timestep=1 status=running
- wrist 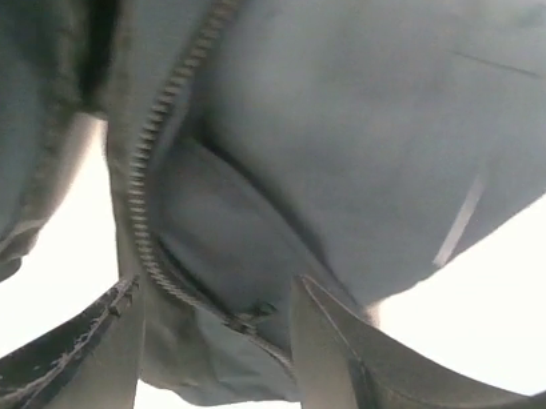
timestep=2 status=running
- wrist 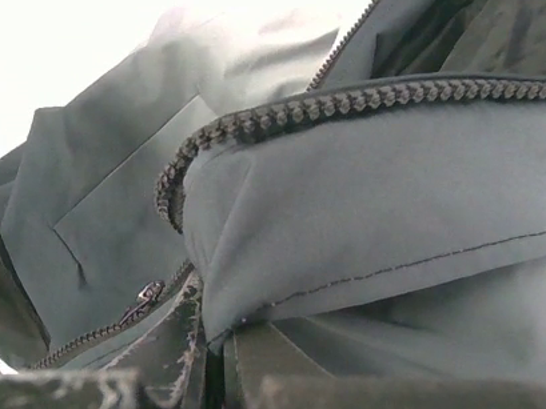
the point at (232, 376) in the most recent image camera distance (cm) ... 8
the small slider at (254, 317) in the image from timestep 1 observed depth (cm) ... 25
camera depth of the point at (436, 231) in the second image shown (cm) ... 14
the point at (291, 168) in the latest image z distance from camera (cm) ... 11
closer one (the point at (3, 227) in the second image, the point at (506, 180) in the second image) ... point at (506, 180) in the second image
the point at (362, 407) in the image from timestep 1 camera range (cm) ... 8
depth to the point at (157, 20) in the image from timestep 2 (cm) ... 39
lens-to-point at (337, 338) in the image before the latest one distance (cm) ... 10
